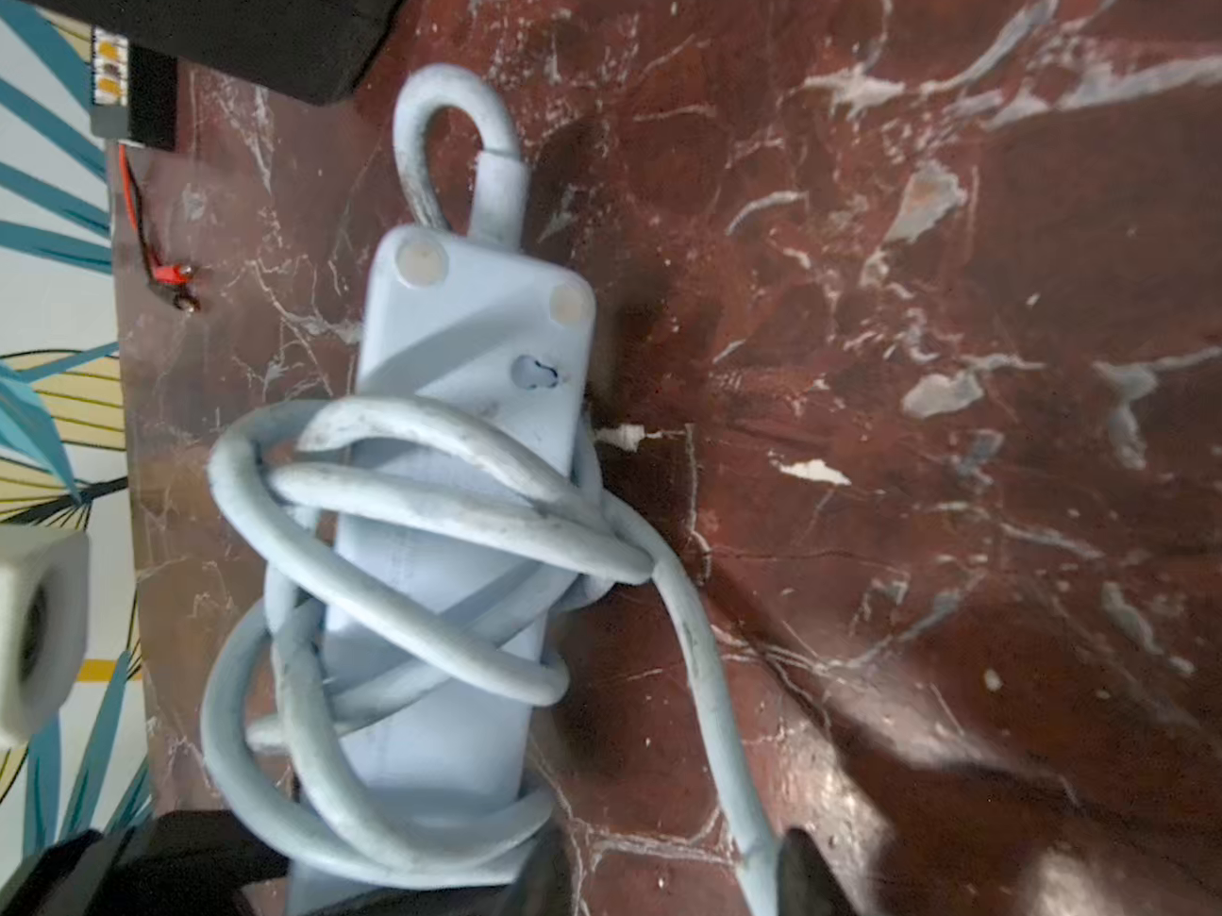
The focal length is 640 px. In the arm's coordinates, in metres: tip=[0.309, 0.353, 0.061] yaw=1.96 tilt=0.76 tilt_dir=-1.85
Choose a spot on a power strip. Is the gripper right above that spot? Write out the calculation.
Power strip: pixel (465, 355)
Going straight down, the gripper lands at: (810, 753)
Offset right in the picture ~ -0.049 m
Offset up in the picture ~ 0.075 m
Picture right, in the arm's axes = (cos(yaw), sin(yaw)) = (cos(1.96), sin(1.96)) = (-0.379, 0.925)
Picture up, in the arm's axes = (-sin(yaw), cos(yaw)) = (-0.925, -0.379)
Move = offset right * picture right + offset up * picture up = -0.049 * (-0.379, 0.925) + 0.075 * (-0.925, -0.379) = (-0.051, -0.074) m
New position = tip + move = (0.309, 0.353) + (-0.051, -0.074) = (0.258, 0.279) m
Length of the move = sqrt((-0.051)**2 + (-0.074)**2) = 0.090 m
Lined up (within 0.02 m)? 0.090 >= 0.02, so no
